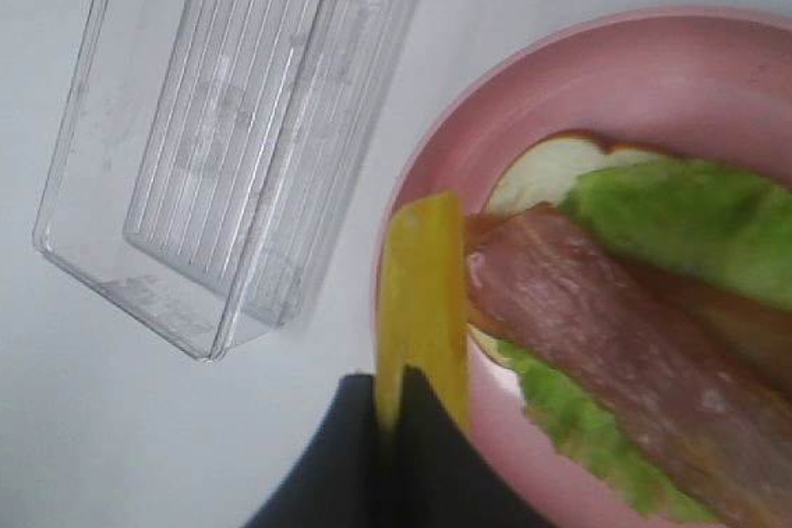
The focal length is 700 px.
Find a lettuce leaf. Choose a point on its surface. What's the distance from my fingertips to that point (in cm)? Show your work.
Where the fingertips would meet: at (371, 422), depth ≈ 12.0 cm
Lettuce leaf: at (582, 429), depth ≈ 24.7 cm
Forward = object depth - fingertip depth = 24.7 - 12.0 = 12.7 cm
Right of the fingertips ≈ 7.4 cm
Down from the fingertips ≈ 3.5 cm
Distance = sqrt(forward^2 + right^2 + down^2) = sqrt(12.7^2 + 7.4^2 + 3.5^2) = 15.1 cm
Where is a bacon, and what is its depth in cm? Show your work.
Location: (696, 411)
Edge pixels: (616, 422), (694, 324)
Span in pixels = sqrt((694 - 616)^2 + (422 - 324)^2) = 125 px
Actual span ≈ 4.3 cm
Depth = focal length * actual span / span in pixels = 700 * 4.3 / 125 = 24.1 cm
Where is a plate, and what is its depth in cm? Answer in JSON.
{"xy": [711, 84], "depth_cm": 24.2}
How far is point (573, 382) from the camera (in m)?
0.25
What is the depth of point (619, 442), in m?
0.24
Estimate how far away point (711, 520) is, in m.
0.22
